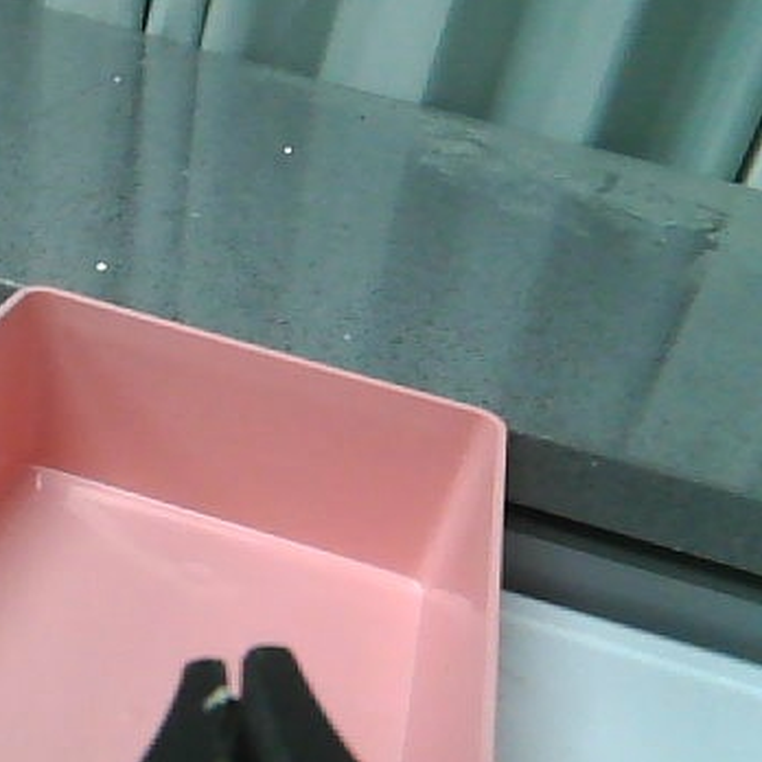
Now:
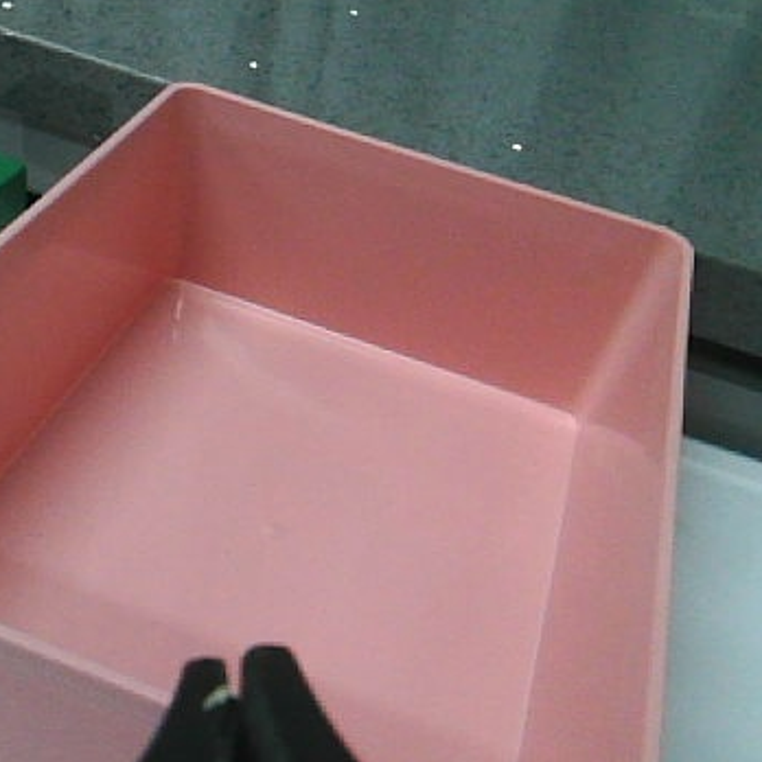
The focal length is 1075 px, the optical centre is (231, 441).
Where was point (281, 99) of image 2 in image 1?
[127, 298]
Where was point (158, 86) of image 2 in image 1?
[9, 289]
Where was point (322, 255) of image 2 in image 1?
[173, 440]
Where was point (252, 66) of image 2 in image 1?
[100, 268]
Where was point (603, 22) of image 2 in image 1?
[423, 218]
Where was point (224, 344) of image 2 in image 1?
[82, 527]
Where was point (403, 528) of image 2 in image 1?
hidden
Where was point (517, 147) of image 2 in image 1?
[347, 337]
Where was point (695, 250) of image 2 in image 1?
[508, 428]
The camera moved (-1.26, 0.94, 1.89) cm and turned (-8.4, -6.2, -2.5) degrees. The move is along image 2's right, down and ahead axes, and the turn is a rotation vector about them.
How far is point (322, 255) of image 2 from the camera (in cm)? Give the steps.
Same point in image 1: (173, 440)
Lens distortion: small
Corrected for the turn = (173, 440) rotated by (8.4, 6.2, 2.5) degrees = (293, 281)
Shift in x = 293 - 322 = -29 px
Pixels from centre = 293 - 231 = 62 px
Depth = (focal length · move right - pixels from centre · move ahead) / shift = (1075 · (-1.26) - 62 · 1.89) / (-29) = (-1354.5 - 117.18) / (-29) = -1471.68 / (-29) = 50.7 cm
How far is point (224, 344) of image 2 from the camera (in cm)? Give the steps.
Same point in image 1: (82, 527)
Lens distortion: small
Corrected for the turn = (82, 527) rotated by (8.4, 6.2, 2.5) degrees = (199, 365)
Shift in x = 199 - 224 = -25 px
Pixels from centre = 199 - 231 = -32 px
Depth = (focal length · move right - pixels from centre · move ahead) / shift = (1075 · (-1.26) - (-32) · 1.89) / (-25) = (-1354.5 - (-60.48)) / (-25) = -1294.02 / (-25) = 51.8 cm
